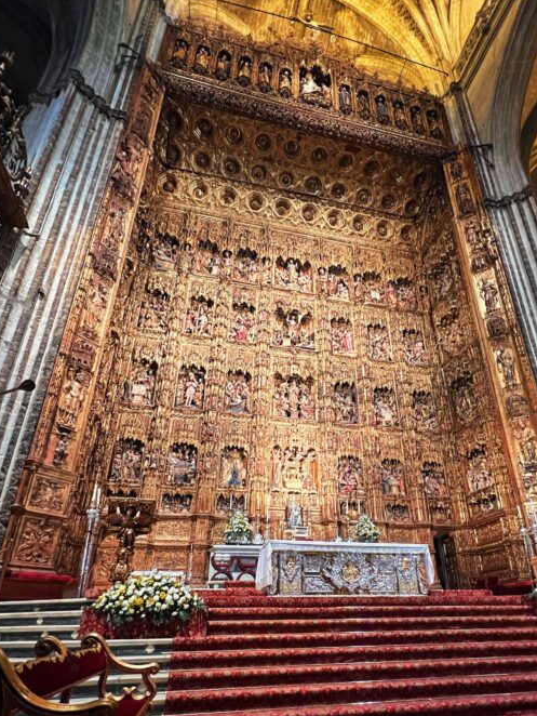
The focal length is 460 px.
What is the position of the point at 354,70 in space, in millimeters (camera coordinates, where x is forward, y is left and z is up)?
(18796, -3499, 10997)

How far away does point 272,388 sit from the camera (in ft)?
47.4

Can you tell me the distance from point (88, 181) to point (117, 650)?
10484 mm

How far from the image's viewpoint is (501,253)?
13.4m

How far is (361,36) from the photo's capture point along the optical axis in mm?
23694

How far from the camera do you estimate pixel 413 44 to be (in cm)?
2171

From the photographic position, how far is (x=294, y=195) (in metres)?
18.3

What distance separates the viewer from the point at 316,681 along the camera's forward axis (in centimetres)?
469

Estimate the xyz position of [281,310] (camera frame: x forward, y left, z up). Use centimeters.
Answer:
(1598, -54, 152)

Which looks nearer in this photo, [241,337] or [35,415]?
[35,415]

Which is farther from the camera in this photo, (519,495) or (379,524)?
(379,524)

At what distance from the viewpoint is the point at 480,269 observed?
13.8m

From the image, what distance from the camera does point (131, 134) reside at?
1400 centimetres

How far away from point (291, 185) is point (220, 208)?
2.97 m

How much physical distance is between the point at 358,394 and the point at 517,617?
862cm

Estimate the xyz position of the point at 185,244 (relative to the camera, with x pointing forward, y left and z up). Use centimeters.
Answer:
(1621, 268, 367)

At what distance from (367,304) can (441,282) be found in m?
2.74

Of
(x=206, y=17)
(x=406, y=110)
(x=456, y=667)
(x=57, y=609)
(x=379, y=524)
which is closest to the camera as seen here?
(x=456, y=667)

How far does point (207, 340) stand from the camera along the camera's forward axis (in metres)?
14.8

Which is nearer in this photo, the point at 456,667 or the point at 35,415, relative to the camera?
the point at 456,667

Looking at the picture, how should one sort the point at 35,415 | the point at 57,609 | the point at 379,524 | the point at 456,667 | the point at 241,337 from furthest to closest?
the point at 241,337 > the point at 379,524 > the point at 35,415 > the point at 57,609 > the point at 456,667

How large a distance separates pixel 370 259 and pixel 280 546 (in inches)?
496

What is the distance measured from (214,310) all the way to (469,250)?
8330 millimetres
